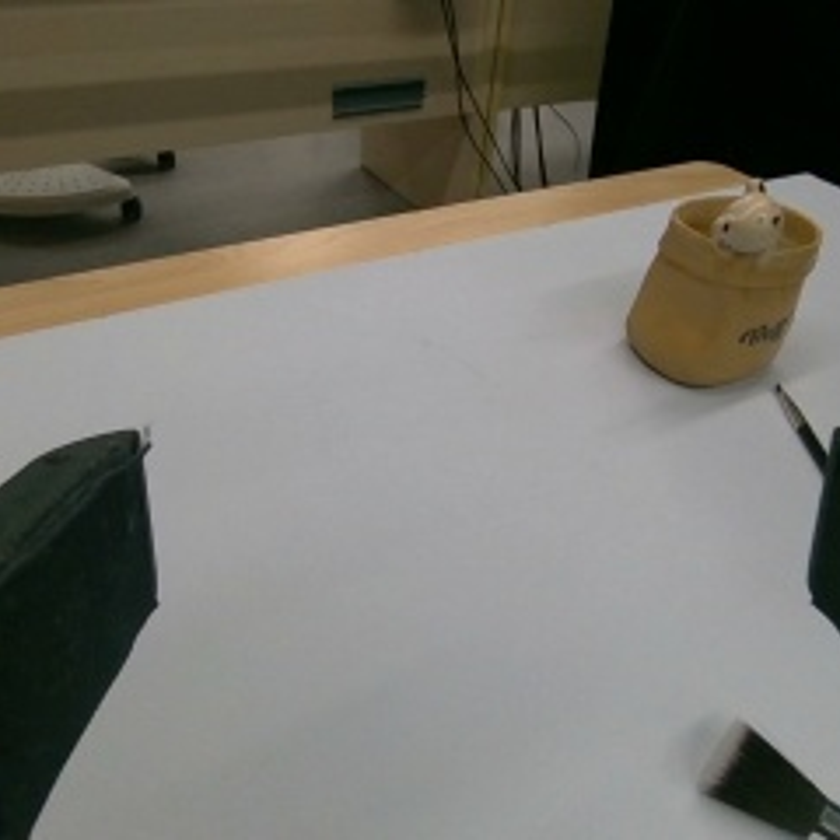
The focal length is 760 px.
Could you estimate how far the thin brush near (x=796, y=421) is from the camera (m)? It's about 0.380 m away.
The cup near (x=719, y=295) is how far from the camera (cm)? Somewhere near 36.8 cm.
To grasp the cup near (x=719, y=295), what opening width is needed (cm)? 7.3 cm
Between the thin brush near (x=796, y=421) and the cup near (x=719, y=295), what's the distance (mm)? 76 mm or so.
